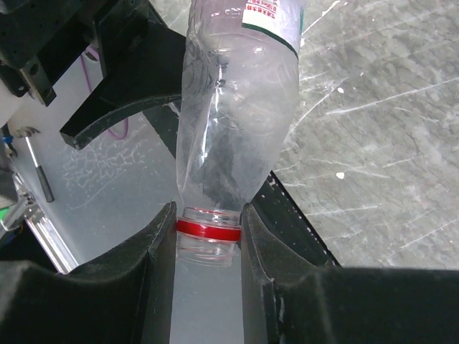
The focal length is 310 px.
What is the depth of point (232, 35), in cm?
12.7
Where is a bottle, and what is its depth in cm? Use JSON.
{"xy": [239, 79], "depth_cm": 12.6}
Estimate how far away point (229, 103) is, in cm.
12.7
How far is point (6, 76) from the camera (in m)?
0.148
